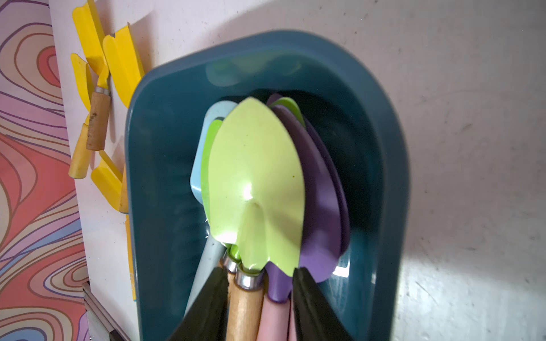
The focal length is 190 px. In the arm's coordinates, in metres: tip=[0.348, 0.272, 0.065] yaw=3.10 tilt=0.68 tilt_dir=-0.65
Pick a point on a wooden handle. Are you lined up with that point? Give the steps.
Wooden handle: at (246, 310)
Going straight down, the gripper lands at: (281, 262)
Error right in the image ≈ -0.020 m
Error up in the image ≈ -0.031 m
Image right, in the arm's axes = (cos(yaw), sin(yaw)) = (cos(3.10), sin(3.10)) = (-0.999, 0.042)
Image up, in the arm's axes = (-sin(yaw), cos(yaw)) = (-0.042, -0.999)
Move = error right × image right + error up × image up = -0.020 × (-0.999, 0.042) + (-0.031) × (-0.042, -0.999) = (0.021, 0.030) m
Goal = tip + move = (0.348, 0.272) + (0.021, 0.030) = (0.369, 0.302) m
Distance to move = √(0.021² + 0.030²) = 0.037 m
Lined up (within 0.02 m)? 0.037 ≥ 0.02, so no
